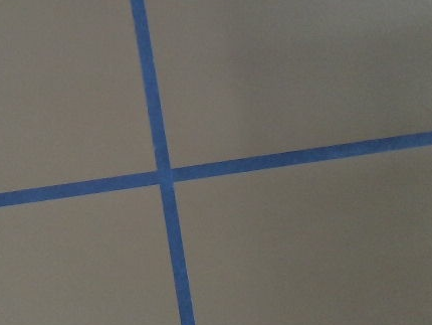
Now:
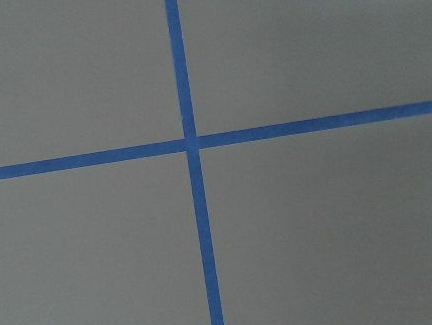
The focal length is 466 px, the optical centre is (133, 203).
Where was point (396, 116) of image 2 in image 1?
[385, 148]
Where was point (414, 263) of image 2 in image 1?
[406, 308]
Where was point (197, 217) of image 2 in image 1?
[170, 258]
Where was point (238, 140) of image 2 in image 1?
[215, 173]
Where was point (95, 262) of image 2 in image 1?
[57, 307]
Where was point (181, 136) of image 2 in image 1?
[154, 168]
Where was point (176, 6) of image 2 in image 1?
[147, 27]
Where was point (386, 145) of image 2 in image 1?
[375, 180]
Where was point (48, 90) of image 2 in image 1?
[6, 116]
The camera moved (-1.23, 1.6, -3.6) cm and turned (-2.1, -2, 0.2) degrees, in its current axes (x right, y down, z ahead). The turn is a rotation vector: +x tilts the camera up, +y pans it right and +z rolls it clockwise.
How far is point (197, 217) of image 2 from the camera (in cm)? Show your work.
Match in image 1: (170, 258)
Lens distortion: small
With the camera's turn undone = (170, 258) rotated by (2.1, 2, -0.2) degrees = (186, 241)
Shift in y = 241 − 217 = 24 px
Pixels from centre = 241 − 203 = 38 px
Depth = (focal length × move down − pixels from centre × move ahead) ÷ shift = (466 × 1.6 − 38 × (-3.6)) ÷ 24 = (745.6 − (-136.8)) ÷ 24 = 882.4 ÷ 24 = 36.8 cm
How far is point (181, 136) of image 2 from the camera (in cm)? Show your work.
Match in image 1: (154, 168)
Lens distortion: small
With the camera's turn undone = (154, 168) rotated by (2.1, 2, -0.2) degrees = (170, 151)
Shift in y = 151 − 136 = 15 px
Pixels from centre = 151 − 203 = -52 px
Depth = (focal length × move down − pixels from centre × move ahead) ÷ shift = (466 × 1.6 − (-52) × (-3.6)) ÷ 15 = (745.6 − 187.2) ÷ 15 = 558.4 ÷ 15 = 37.2 cm
